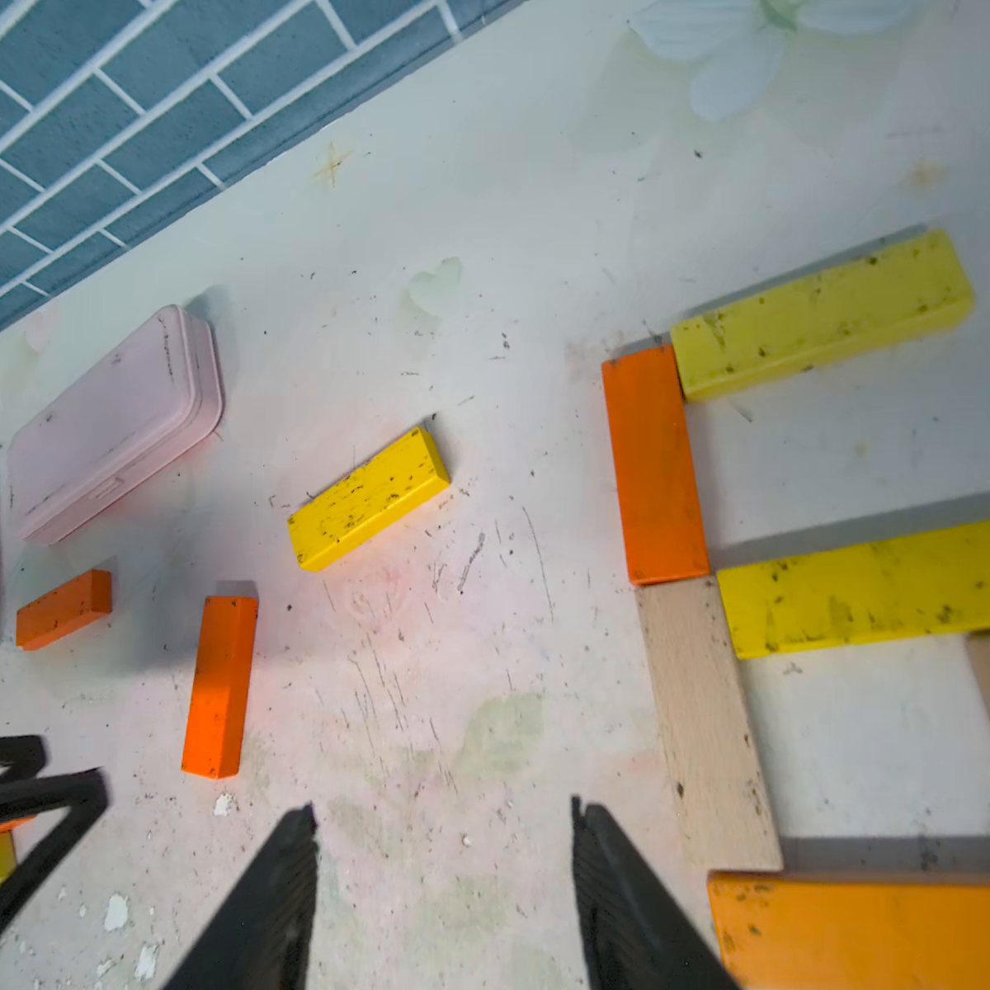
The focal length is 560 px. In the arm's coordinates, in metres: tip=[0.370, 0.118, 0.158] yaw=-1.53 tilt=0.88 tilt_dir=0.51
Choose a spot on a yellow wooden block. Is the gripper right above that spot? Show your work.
Yellow wooden block: pixel (403, 476)
Spot straight below the gripper: (613, 754)
Offset right in the picture ≈ -0.087 m
Offset up in the picture ≈ 0.117 m
Picture right, in the arm's axes = (cos(yaw), sin(yaw)) = (cos(-1.53), sin(-1.53)) = (0.041, -0.999)
Picture up, in the arm's axes = (-sin(yaw), cos(yaw)) = (0.999, 0.041)
Move = offset right × picture right + offset up × picture up = -0.087 × (0.041, -0.999) + 0.117 × (0.999, 0.041) = (0.113, 0.092) m
Goal = tip + move = (0.370, 0.118) + (0.113, 0.092) = (0.483, 0.210) m
Length of the move = √(0.113² + 0.092²) = 0.146 m
Lined up (within 0.02 m)? 0.146 ≥ 0.02, so no
